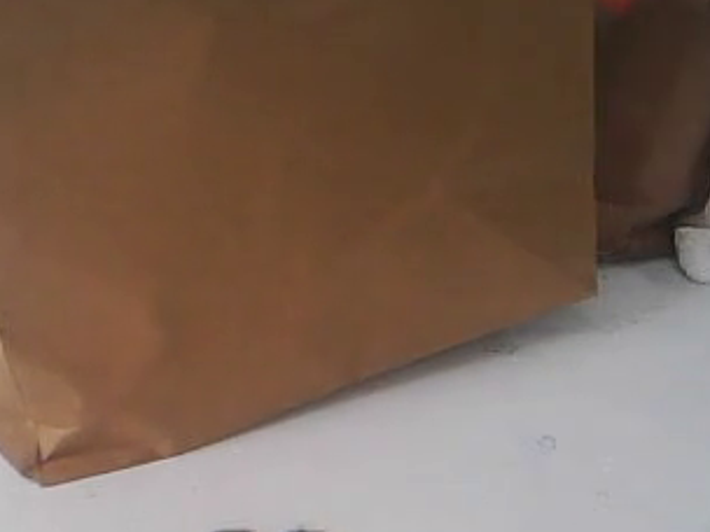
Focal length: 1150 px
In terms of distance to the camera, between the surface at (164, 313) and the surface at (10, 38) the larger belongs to the surface at (164, 313).
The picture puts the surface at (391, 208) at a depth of 33.2 centimeters.
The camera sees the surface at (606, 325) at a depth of 44.7 centimeters.
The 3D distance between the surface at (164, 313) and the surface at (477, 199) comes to 9.8 centimeters.
